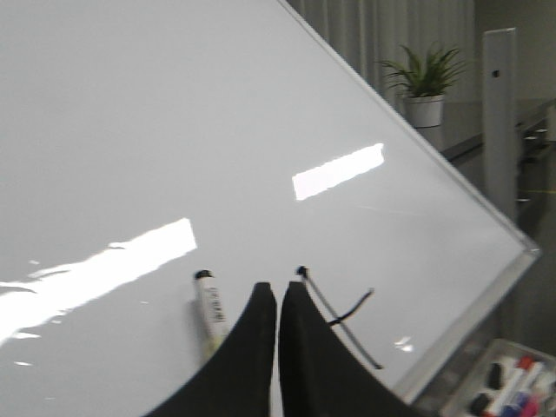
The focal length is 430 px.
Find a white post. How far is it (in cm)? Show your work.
Pixel: (499, 114)
Edges: (498, 30), (502, 211)
Apparent size = √((502 − 498)² + (211 − 30)²) = 181 px
Physical size ≈ 24.6 cm
Distance from the camera = focal length × physical size / apparent size = 430 × 24.6 / 181 = 58.4 cm
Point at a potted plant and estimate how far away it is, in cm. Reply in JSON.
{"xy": [425, 87], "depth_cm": 187.1}
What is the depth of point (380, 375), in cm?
35.1
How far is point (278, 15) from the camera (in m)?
0.681
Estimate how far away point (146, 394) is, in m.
0.267
